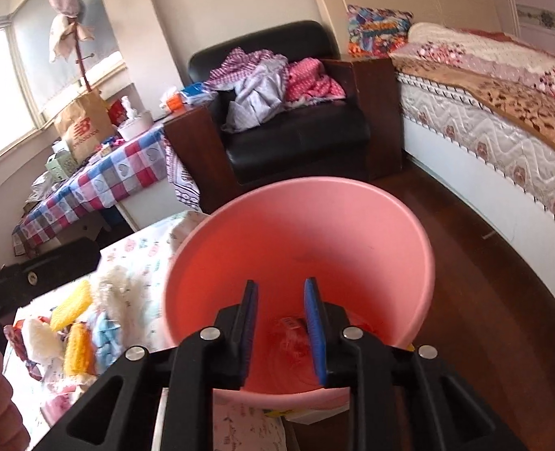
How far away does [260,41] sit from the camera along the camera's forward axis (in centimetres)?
108.1

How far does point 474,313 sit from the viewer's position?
50.9 centimetres

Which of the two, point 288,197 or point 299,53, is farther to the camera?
point 299,53

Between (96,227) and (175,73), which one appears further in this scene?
(96,227)

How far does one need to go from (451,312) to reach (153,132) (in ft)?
3.833

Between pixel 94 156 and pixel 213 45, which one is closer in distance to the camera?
pixel 94 156

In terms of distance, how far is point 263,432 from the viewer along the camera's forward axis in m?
0.235

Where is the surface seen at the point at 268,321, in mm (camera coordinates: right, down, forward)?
(-12, 128, 318)

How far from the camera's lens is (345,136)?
895 millimetres

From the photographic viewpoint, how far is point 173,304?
194 mm

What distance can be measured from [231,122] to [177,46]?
0.810 metres

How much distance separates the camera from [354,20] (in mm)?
1006

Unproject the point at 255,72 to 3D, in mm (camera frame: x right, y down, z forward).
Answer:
(-104, -701, 992)

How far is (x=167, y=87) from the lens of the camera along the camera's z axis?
3.941ft

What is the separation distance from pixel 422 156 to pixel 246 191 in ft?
2.475

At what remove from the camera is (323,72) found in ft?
3.251

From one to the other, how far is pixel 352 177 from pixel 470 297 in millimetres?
679

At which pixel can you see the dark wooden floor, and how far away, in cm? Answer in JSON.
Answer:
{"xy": [483, 279], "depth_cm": 56.2}
